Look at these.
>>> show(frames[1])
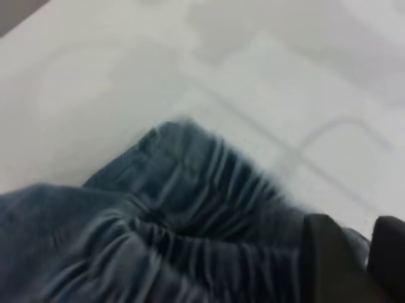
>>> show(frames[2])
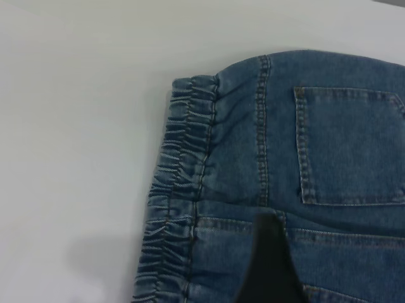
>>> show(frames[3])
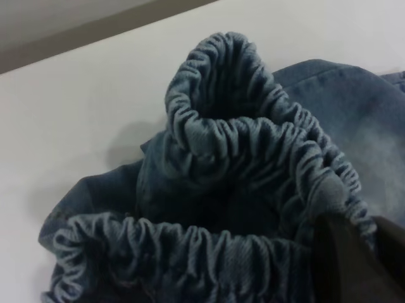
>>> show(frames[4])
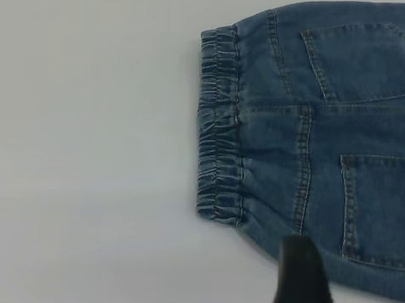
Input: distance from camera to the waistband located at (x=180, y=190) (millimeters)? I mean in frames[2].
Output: 333
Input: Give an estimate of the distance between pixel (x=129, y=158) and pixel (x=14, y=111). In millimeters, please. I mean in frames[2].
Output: 110
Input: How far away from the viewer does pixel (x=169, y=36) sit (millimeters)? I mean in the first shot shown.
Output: 340
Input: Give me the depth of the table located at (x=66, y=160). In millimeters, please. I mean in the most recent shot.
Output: 540
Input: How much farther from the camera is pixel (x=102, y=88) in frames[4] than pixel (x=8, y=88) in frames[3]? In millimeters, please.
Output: 290
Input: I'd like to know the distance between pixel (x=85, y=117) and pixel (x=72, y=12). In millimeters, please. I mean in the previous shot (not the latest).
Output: 108
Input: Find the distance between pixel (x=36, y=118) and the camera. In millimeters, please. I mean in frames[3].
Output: 310
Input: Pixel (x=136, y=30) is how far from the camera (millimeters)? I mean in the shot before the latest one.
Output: 350
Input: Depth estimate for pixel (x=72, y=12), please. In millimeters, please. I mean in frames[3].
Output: 355
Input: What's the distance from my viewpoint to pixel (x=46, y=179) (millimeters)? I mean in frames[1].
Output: 280
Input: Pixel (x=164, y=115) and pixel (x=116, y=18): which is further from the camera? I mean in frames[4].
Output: pixel (x=116, y=18)
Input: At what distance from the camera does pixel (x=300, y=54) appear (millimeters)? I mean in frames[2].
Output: 390
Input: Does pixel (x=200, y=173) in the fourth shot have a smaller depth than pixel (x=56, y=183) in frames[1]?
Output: Nope.
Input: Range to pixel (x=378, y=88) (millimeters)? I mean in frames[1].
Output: 354
